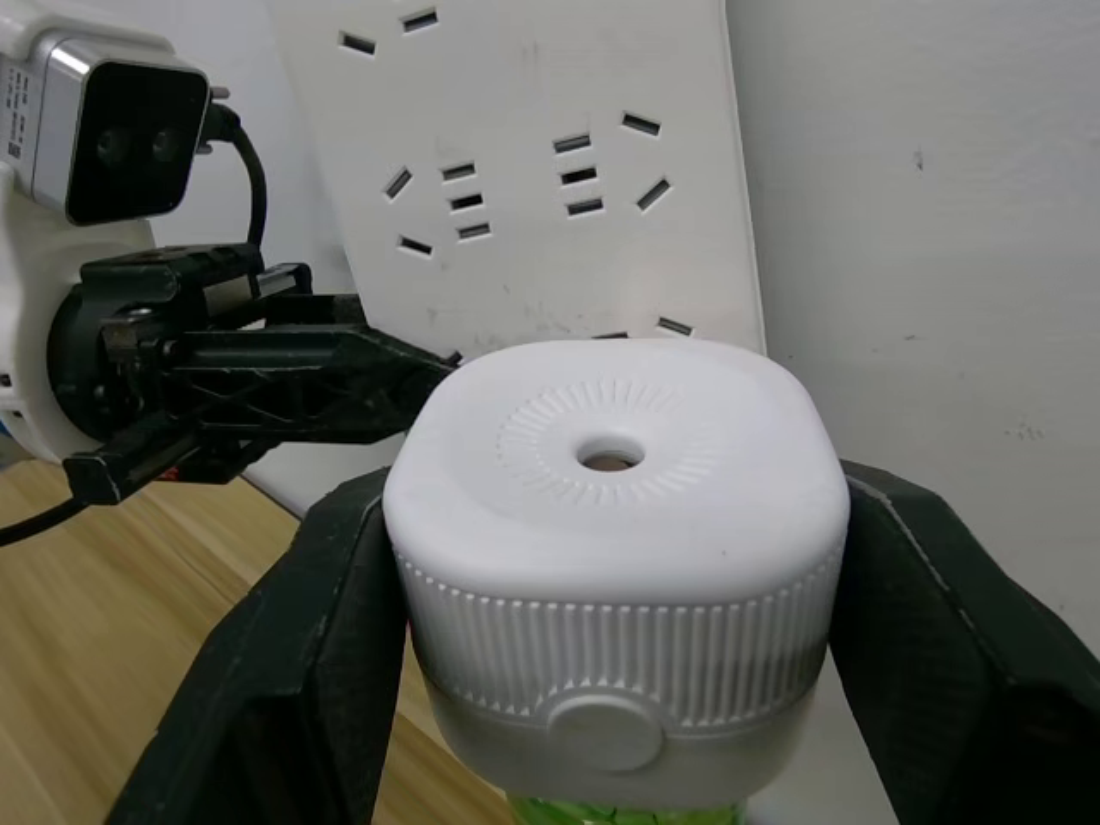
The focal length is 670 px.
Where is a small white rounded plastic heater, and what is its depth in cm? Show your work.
Pixel: (616, 514)
Edge pixels: (403, 574), (836, 574)
Apparent span = 836 − 403 = 433 px
Physical span ≈ 4.8 cm
Depth = focal length × physical span / apparent span = 670 × 4.8 / 433 = 7.4 cm
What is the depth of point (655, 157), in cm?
12.6
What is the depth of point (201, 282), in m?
0.166
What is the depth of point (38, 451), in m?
0.166
